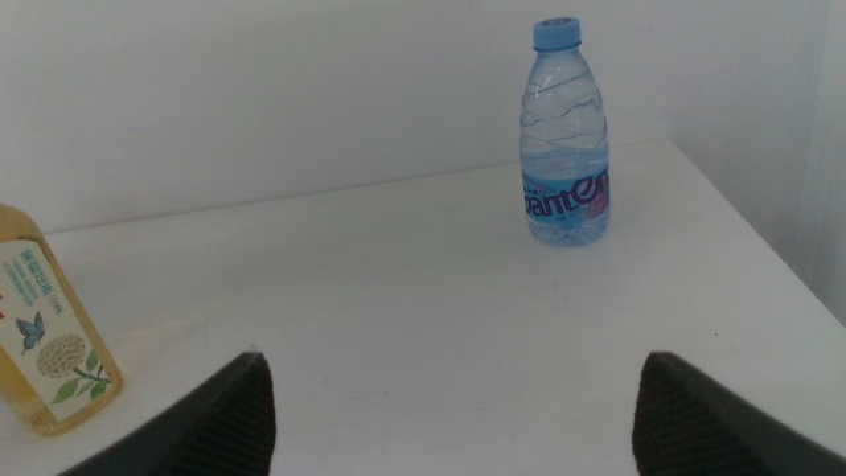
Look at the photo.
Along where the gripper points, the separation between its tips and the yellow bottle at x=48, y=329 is 21.4 cm.
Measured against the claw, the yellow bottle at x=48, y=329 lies left.
